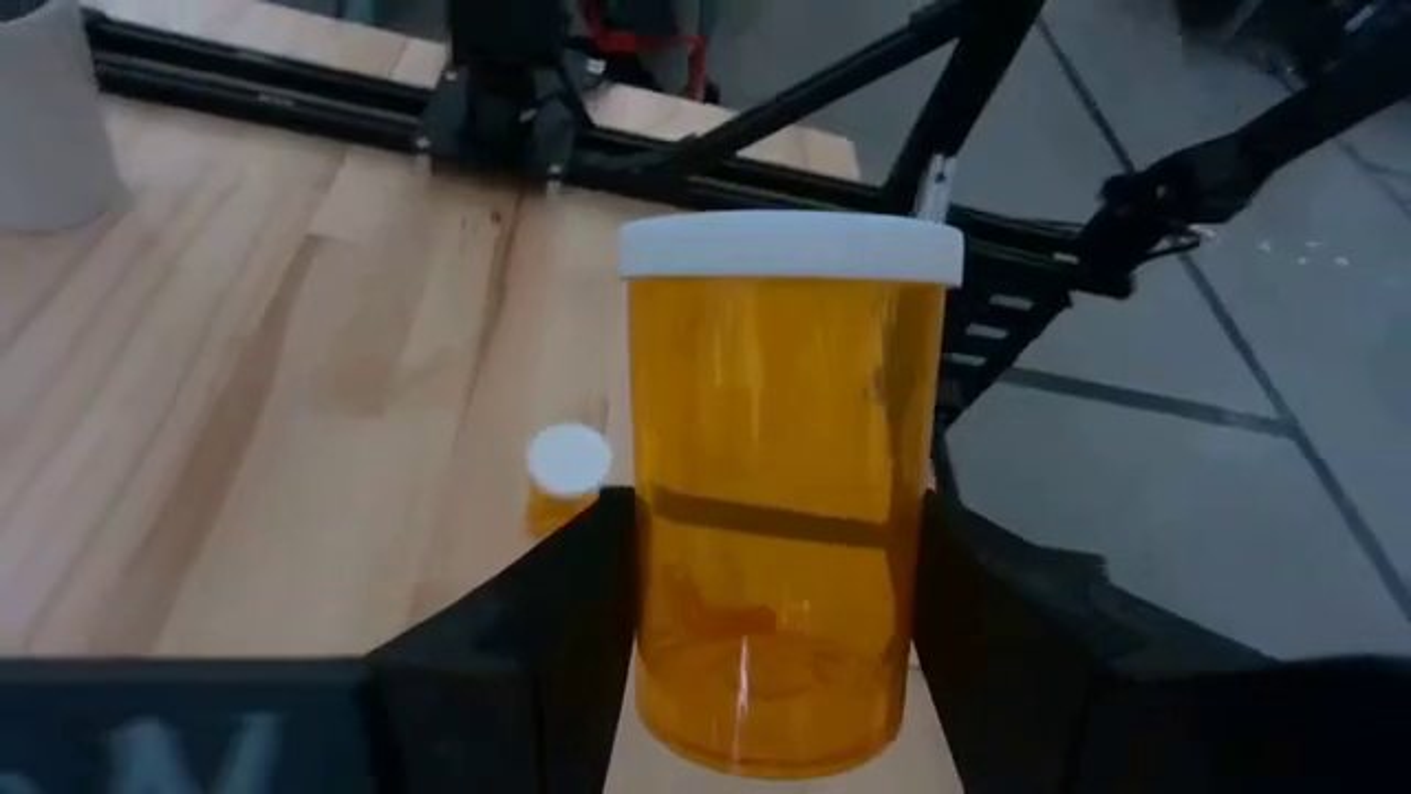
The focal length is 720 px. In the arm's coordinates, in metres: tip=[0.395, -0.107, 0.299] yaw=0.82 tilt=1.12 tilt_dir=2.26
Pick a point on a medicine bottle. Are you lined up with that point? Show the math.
Medicine bottle: at (777, 477)
Where the gripper would land if it went straight down: (776, 528)
Gap right in the image ≈ -0.007 m
Gap up in the image ≈ -0.008 m (measured in the arm's xy plane; from this camera angle, the point appears above the landing spot)
Image right, in the arm's axes = (cos(yaw), sin(yaw)) = (cos(0.82), sin(0.82)) = (0.682, 0.731)
Image up, in the arm's axes = (-sin(yaw), cos(yaw)) = (-0.731, 0.682)
Move = gap right × image right + gap up × image up = -0.007 × (0.682, 0.731) + (-0.008) × (-0.731, 0.682) = (0.001, -0.011) m
New position = tip + move = (0.395, -0.107) + (0.001, -0.011) = (0.396, -0.118) m
Distance to move = √(0.001² + (-0.011)²) = 0.011 m
Lined up (within 0.02 m)? 0.011 < 0.02, so yes
